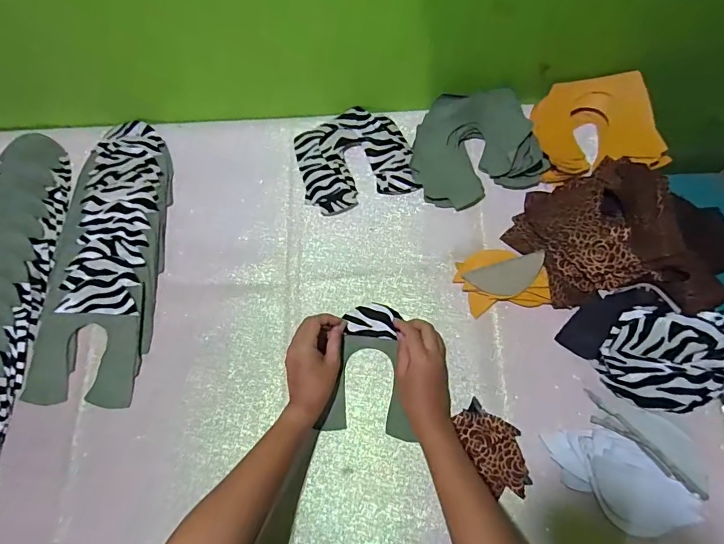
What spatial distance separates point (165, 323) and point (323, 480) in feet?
0.94

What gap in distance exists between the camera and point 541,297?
53.6 cm

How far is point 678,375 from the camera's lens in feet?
1.51

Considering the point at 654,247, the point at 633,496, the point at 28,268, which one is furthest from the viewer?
the point at 28,268

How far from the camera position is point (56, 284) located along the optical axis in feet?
1.93

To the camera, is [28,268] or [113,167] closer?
[28,268]

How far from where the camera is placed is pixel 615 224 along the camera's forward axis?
0.55m

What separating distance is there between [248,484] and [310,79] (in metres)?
0.55

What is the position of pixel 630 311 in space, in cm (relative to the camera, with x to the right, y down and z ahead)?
(32.5, 4.8, 51.5)

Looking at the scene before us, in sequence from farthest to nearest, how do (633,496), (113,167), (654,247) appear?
(113,167) > (654,247) > (633,496)

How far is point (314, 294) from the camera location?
57.4cm

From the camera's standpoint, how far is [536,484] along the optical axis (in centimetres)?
47.2

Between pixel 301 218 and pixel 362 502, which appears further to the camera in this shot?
pixel 301 218

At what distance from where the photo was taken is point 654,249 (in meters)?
0.52

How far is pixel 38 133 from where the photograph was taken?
2.234 ft

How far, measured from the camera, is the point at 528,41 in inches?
23.11

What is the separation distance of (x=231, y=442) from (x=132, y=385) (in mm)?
150

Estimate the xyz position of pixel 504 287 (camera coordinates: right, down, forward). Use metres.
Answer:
(0.181, 0.020, 0.543)

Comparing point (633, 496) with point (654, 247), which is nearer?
point (633, 496)

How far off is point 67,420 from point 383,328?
0.41m

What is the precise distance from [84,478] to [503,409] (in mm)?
502

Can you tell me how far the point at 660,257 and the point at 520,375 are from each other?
21.9 cm

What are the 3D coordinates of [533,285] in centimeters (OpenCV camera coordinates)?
(21.6, 1.8, 53.8)
